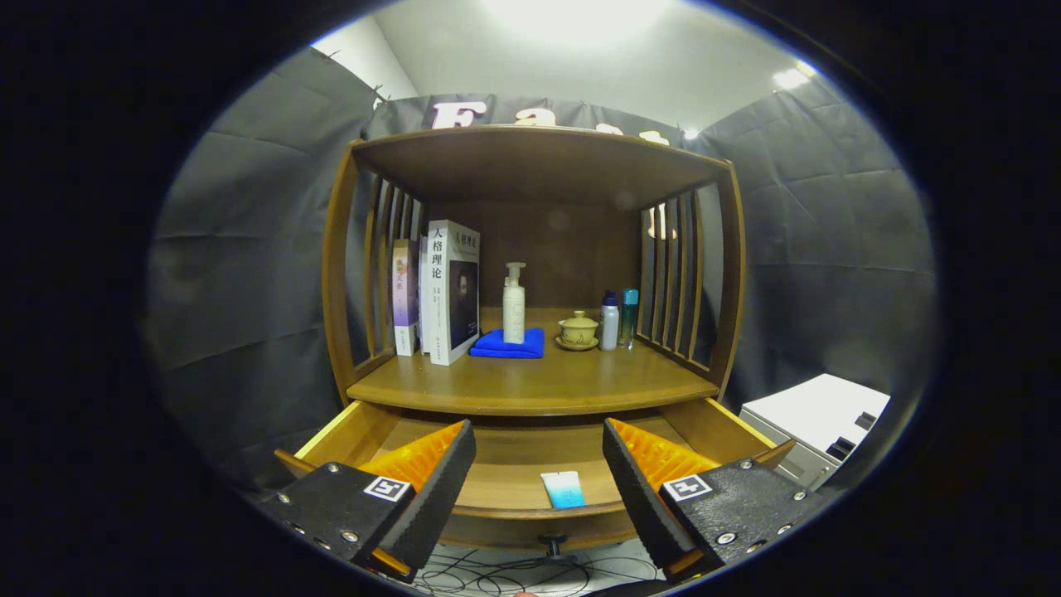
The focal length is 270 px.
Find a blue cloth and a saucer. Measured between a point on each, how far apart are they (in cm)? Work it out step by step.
Blue cloth: at (491, 347), depth ≈ 49.5 cm
Saucer: at (569, 347), depth ≈ 53.8 cm
Gap in the image plane ≈ 14.8 cm
Depth gap = 53.8 − 49.5 = 4.3 cm
Total distance = √(gap in the image plane² + depth gap²) = √(14.8² + 4.3²) = 15.4 cm
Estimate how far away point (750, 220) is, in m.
0.846
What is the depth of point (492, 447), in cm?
36.9
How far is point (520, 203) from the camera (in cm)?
60.3
